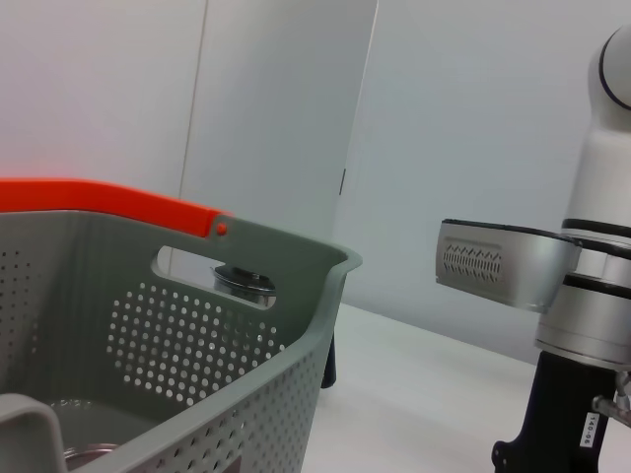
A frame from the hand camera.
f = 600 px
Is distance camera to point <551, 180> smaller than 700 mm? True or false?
False
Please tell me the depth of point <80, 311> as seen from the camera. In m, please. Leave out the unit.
0.488
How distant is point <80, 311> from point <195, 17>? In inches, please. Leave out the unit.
11.2
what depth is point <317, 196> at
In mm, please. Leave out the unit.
878
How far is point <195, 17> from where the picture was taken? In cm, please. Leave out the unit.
55.8
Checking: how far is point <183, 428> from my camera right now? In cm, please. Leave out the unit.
21.9
